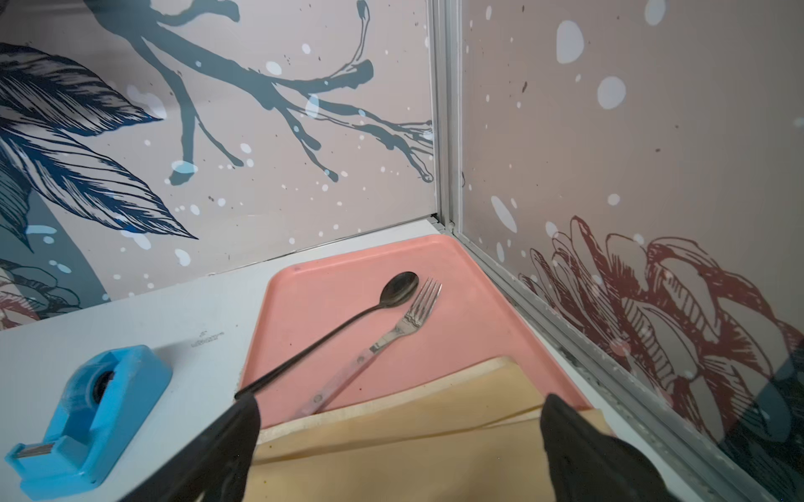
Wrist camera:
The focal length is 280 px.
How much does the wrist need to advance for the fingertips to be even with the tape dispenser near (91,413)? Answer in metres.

0.083

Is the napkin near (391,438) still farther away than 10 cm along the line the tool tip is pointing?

Nope

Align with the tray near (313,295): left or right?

left

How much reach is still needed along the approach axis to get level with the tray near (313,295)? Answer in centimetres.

23.9

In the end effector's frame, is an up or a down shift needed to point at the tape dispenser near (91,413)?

down

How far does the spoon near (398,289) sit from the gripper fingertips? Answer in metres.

0.247

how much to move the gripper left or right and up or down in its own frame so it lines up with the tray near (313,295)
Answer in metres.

0.113 to the left, then 0.126 down

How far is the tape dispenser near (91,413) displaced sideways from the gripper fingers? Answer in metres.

0.248 to the left

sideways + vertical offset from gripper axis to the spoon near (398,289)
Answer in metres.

0.003 to the left, then 0.106 down

